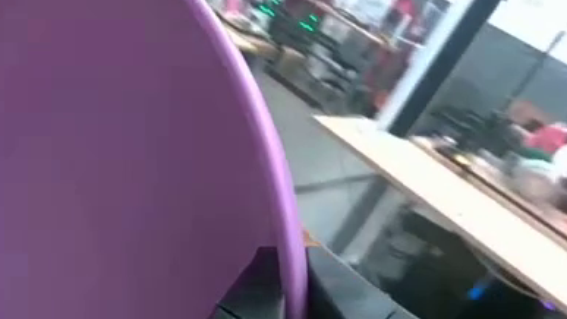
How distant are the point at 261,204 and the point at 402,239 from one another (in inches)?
89.48

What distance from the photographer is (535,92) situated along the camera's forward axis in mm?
2971

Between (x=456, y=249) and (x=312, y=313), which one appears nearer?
(x=312, y=313)

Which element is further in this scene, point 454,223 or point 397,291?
point 397,291

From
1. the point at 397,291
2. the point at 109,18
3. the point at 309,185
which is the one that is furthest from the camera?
the point at 309,185

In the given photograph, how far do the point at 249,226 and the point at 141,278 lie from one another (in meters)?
0.05

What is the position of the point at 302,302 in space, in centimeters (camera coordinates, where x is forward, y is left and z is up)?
(8.4, -0.3, -2.6)

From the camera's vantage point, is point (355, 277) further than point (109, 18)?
No

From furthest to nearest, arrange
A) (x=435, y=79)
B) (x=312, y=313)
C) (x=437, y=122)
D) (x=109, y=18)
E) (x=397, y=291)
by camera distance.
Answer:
(x=437, y=122), (x=397, y=291), (x=435, y=79), (x=109, y=18), (x=312, y=313)

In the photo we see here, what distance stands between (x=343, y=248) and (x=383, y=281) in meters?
0.29

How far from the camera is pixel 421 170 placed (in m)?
2.03

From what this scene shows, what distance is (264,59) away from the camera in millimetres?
3433

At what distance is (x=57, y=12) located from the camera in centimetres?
14.4

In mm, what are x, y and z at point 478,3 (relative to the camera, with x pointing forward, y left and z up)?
(1851, -730, 584)

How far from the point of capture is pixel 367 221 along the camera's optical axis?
7.224ft

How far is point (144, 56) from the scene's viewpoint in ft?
0.44

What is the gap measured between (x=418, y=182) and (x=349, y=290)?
185.8 cm

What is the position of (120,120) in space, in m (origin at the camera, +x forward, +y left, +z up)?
(0.145, 0.050, 0.012)

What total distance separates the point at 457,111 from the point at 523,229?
1.14 metres

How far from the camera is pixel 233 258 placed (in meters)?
0.12

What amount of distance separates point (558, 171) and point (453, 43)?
2.972 feet

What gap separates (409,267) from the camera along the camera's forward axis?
2.25 meters

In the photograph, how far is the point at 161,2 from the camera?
12.2 centimetres
